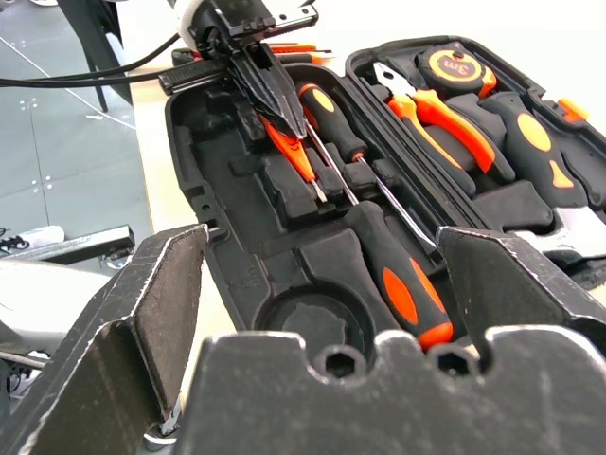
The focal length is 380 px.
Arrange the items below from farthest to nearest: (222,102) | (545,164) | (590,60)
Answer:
(590,60), (222,102), (545,164)

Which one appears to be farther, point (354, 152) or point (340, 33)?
point (340, 33)

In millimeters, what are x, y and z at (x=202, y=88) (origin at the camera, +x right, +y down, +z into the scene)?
(-73, -101, 281)

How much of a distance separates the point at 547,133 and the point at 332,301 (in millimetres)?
205

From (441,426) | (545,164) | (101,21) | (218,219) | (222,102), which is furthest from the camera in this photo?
(101,21)

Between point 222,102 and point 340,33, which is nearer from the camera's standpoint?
point 222,102

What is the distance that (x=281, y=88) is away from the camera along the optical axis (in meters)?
0.257

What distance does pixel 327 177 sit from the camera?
0.241 m

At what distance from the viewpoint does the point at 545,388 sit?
0.043 metres

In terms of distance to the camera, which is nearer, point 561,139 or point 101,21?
point 561,139

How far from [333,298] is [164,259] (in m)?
0.139

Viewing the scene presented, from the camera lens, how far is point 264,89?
10.00 inches

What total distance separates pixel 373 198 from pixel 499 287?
0.563ft

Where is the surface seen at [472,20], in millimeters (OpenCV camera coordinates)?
(195, -230, 426)

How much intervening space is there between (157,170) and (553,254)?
260mm

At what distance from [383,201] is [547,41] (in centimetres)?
31.9

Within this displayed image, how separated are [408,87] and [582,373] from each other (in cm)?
28.8

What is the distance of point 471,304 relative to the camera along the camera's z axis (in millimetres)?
87

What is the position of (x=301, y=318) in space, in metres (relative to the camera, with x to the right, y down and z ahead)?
(0.001, 0.048, 0.191)

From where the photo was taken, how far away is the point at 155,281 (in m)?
0.065

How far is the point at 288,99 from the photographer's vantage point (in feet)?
0.838

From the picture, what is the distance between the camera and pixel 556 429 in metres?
0.039

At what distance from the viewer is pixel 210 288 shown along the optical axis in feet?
0.698
